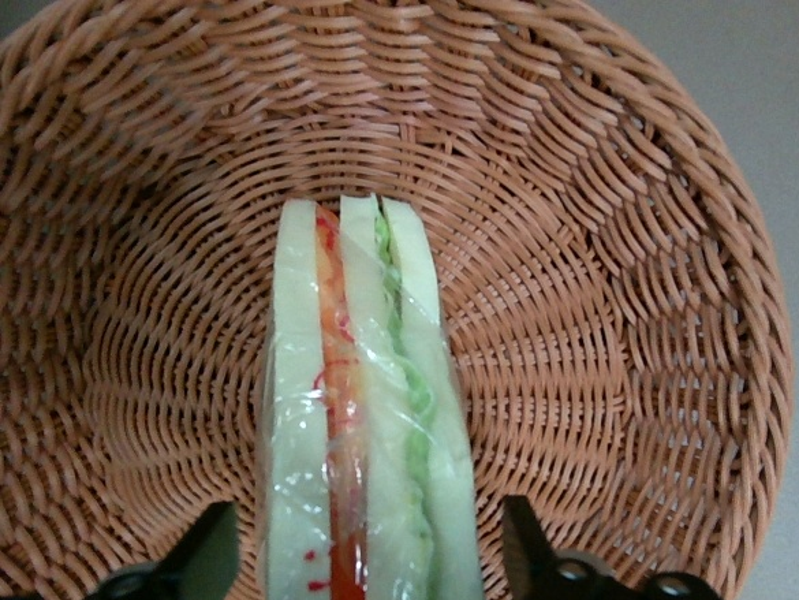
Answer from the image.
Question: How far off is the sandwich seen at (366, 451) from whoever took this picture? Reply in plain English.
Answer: As far as I can tell, the sandwich seen at (366, 451) is 12.2 cm from the camera.

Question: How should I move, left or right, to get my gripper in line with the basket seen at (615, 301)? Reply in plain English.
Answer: With respect to the fingers, the basket seen at (615, 301) is located on the right.

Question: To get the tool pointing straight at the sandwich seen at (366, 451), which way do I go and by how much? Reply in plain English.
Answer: To face the sandwich seen at (366, 451) head-on, the hand should translate 0.5 cm to the left and 3.2 cm up.

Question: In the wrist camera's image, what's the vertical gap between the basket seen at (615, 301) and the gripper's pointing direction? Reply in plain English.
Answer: On the wrist cam picture, the basket seen at (615, 301) is away from where the fingers aim, vertically, by 5.8 cm up.

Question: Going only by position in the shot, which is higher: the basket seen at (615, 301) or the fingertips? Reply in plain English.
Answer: The basket seen at (615, 301) is higher in the shot.

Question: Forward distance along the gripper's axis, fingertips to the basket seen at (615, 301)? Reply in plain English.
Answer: To be level with the basket seen at (615, 301), the gripper must still advance 4.9 cm.

